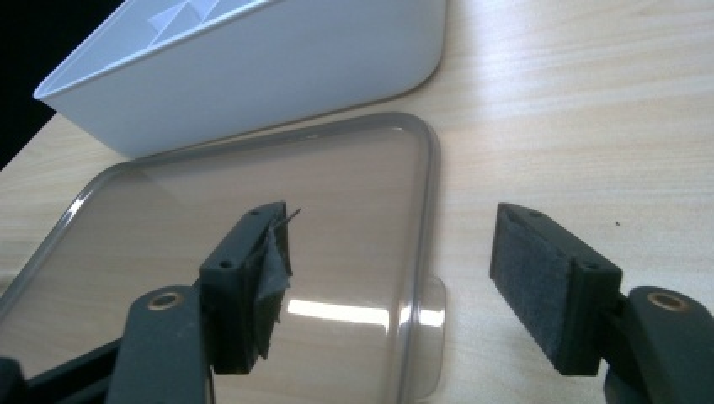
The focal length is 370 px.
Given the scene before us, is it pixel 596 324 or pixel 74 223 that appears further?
pixel 74 223

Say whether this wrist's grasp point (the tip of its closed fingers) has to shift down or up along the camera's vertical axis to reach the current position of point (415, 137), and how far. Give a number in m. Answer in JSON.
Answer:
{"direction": "up", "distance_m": 0.042}

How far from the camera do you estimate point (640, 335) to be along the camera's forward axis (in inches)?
2.23

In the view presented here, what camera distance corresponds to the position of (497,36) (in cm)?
22.5

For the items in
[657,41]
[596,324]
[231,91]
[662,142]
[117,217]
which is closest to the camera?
[596,324]

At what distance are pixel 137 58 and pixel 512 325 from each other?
25.3 cm

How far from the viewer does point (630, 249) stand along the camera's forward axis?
12.9 centimetres

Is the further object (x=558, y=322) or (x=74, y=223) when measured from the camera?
(x=74, y=223)

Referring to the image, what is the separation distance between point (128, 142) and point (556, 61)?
0.317 metres

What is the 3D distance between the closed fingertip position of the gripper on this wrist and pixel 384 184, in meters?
0.081

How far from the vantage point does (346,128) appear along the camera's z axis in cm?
23.0

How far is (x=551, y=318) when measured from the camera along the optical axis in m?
0.075

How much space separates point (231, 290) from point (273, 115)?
20.3 centimetres

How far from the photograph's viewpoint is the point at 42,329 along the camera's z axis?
0.232m

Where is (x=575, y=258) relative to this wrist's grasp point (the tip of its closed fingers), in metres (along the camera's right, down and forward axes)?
(0.033, 0.004, -0.043)

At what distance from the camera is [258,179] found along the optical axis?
9.25 inches

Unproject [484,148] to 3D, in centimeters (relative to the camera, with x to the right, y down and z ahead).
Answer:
(6.3, -2.6, 18.0)

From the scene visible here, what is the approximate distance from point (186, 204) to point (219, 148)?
0.050 meters

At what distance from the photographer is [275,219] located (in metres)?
0.090

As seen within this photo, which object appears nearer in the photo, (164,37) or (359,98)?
(359,98)

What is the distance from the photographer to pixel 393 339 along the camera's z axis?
14.4 centimetres

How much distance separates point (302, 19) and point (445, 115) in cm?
9.2

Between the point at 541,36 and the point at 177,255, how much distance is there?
25.2 centimetres

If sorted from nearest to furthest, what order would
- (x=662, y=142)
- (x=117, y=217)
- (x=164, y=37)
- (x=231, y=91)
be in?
1. (x=662, y=142)
2. (x=231, y=91)
3. (x=117, y=217)
4. (x=164, y=37)

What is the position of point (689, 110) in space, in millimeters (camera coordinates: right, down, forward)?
(137, -38, 150)

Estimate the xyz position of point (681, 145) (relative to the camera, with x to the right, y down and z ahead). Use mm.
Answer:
(128, -22, 143)

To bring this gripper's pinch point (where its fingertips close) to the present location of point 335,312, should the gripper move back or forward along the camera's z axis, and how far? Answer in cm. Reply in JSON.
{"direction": "forward", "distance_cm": 4.7}
